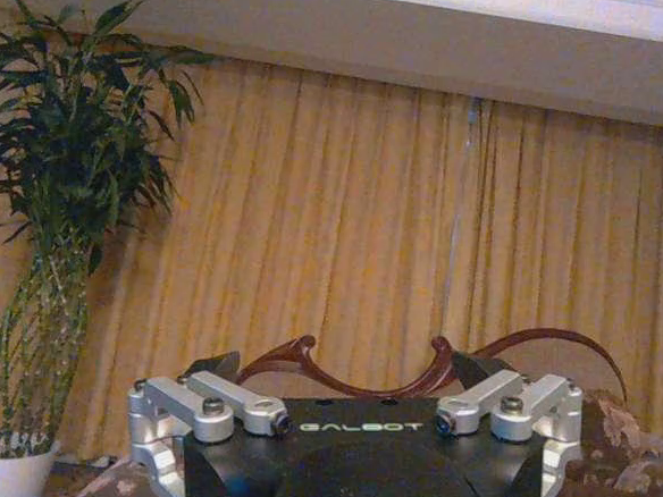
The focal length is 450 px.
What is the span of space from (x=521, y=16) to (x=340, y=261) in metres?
1.375

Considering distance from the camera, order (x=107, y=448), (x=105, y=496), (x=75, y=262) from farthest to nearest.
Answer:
1. (x=107, y=448)
2. (x=75, y=262)
3. (x=105, y=496)

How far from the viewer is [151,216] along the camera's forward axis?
239.8 centimetres

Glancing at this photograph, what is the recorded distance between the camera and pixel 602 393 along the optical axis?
163.2 cm

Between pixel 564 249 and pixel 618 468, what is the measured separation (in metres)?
1.297

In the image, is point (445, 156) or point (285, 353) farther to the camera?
point (445, 156)

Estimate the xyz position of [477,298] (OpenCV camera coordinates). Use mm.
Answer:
(789, 274, 2423)

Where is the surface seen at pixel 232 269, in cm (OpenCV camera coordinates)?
(-53.5, 11.3, 239.6)

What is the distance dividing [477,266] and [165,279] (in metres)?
1.689

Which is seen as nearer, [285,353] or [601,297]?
[285,353]

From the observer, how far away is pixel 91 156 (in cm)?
170.4

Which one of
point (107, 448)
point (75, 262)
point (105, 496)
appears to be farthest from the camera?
point (107, 448)

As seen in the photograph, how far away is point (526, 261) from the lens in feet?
8.149

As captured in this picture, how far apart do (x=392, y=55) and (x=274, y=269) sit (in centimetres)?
123.9

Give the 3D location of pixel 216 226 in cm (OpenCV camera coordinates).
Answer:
(-62.7, -12.0, 241.9)

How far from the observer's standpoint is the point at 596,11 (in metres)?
1.788

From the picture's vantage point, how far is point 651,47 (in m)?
1.837

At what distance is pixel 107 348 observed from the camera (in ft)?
7.493

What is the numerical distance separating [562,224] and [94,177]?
7.759ft

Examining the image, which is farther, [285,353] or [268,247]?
[268,247]

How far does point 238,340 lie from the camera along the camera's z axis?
235.3cm

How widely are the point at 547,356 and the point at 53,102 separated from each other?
2.180 meters

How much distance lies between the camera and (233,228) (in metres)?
2.422
